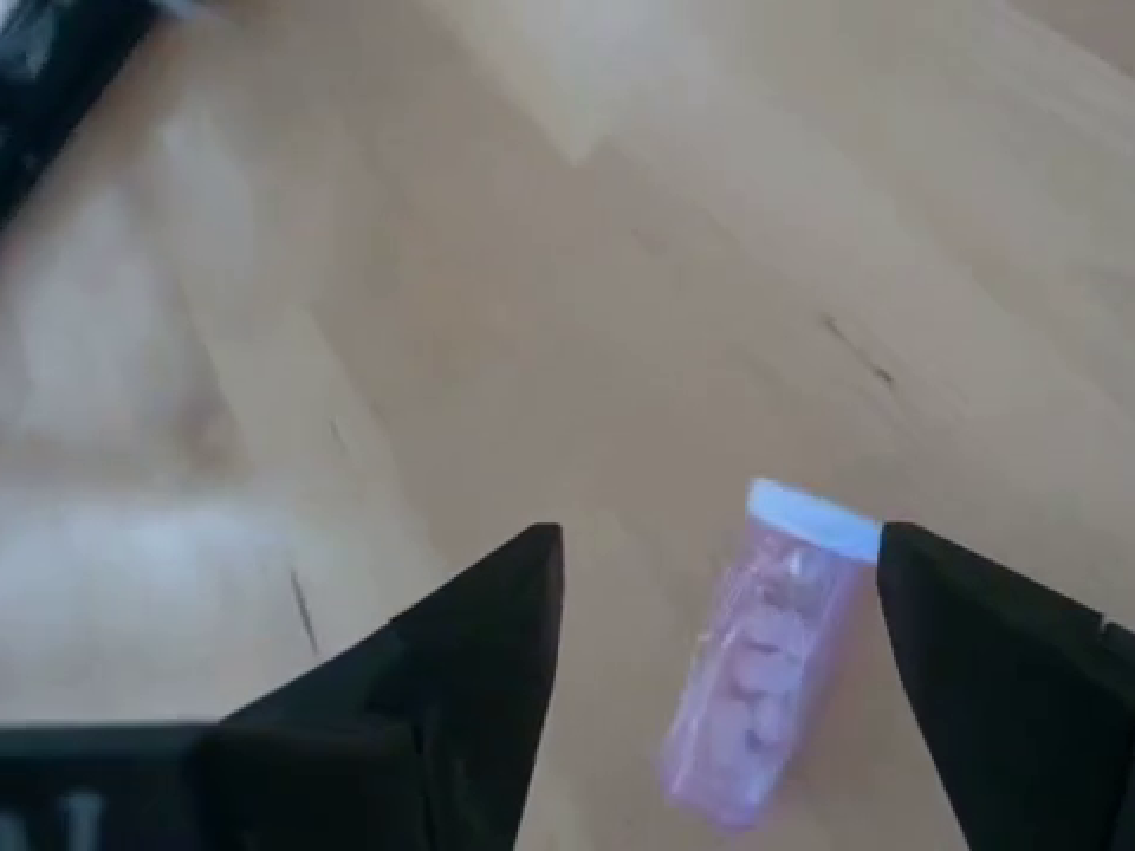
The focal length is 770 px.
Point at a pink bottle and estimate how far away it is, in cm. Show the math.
Location: (767, 651)
Edges: (699, 637), (825, 678)
Size in pixels = √((825 - 699)² + (678 - 637)²) = 133 px
Actual size ≈ 2.8 cm
Depth = focal length · actual size / size in pixels = 770 · 2.8 / 133 = 16.2 cm
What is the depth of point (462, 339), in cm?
21.7
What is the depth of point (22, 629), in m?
0.300
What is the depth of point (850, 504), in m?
0.156
